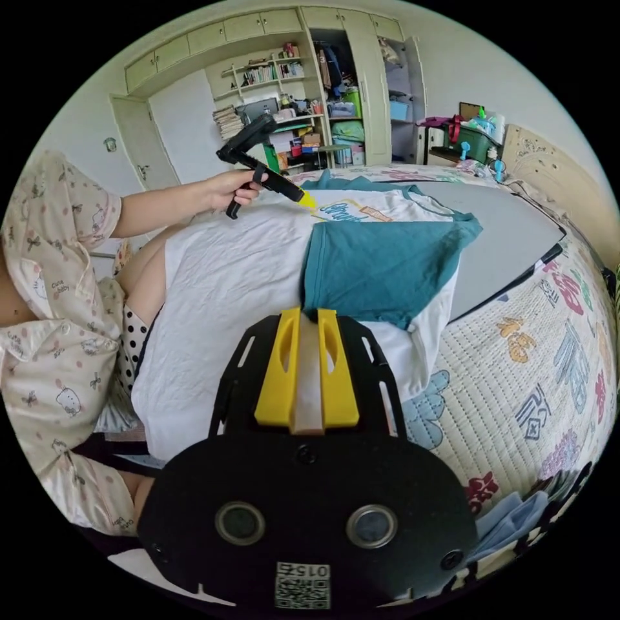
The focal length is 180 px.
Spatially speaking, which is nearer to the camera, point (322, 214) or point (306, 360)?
point (306, 360)

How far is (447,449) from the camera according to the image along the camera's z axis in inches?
5.46

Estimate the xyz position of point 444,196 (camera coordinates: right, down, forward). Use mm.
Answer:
(486, -430, 470)

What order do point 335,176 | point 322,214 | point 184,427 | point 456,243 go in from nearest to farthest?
point 184,427 → point 456,243 → point 322,214 → point 335,176

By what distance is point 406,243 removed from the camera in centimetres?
29.1

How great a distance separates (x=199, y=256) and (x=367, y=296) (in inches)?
18.16

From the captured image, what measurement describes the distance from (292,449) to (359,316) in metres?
0.208

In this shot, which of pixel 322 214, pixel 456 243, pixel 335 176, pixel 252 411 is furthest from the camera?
pixel 335 176

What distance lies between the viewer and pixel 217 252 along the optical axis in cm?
42.7

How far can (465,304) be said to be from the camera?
21.8 cm

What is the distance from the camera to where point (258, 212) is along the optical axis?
54.3cm

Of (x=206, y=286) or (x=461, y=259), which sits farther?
(x=206, y=286)

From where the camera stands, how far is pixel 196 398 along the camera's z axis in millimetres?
212

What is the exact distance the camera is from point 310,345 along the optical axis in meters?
0.228

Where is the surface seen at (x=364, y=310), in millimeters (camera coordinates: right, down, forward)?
(74, -6, 243)

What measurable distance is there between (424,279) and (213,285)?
0.391m

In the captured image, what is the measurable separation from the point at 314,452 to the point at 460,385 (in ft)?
0.772

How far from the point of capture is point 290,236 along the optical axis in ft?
1.323

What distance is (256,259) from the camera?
0.369 meters

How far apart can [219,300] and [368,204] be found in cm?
46.6

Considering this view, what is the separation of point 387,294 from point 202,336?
0.981ft

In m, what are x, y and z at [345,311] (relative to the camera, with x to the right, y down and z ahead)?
(0.047, -0.005, 0.246)

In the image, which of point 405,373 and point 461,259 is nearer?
point 405,373
